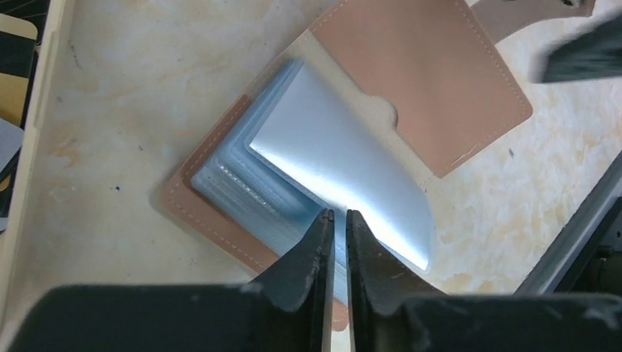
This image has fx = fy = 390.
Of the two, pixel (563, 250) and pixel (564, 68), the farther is pixel (563, 250).
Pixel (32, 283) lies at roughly 13.3 centimetres from the camera.
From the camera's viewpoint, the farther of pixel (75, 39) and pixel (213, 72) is pixel (213, 72).
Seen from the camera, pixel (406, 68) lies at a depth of 18.5 centimetres.
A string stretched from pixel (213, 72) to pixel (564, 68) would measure 13.0 centimetres.
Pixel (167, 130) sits 15.6 centimetres from the camera.
